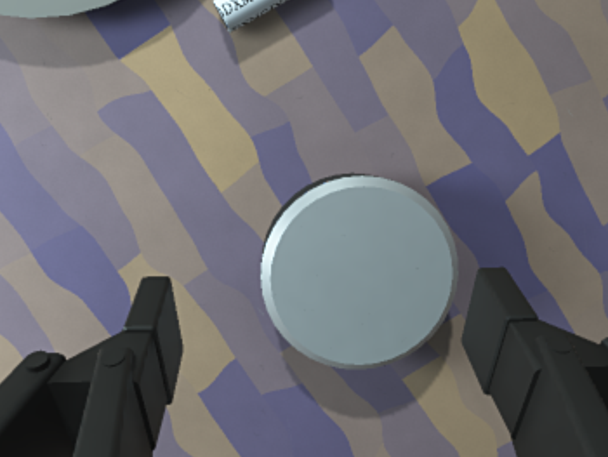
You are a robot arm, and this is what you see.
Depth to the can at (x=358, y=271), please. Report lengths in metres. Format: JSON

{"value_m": 0.208}

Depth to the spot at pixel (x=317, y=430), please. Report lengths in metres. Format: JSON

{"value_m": 0.255}

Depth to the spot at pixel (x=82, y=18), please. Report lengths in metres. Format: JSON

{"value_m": 0.218}

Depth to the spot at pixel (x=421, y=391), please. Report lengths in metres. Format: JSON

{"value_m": 0.256}

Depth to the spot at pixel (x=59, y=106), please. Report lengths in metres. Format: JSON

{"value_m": 0.223}

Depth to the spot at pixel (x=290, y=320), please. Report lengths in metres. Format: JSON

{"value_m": 0.209}

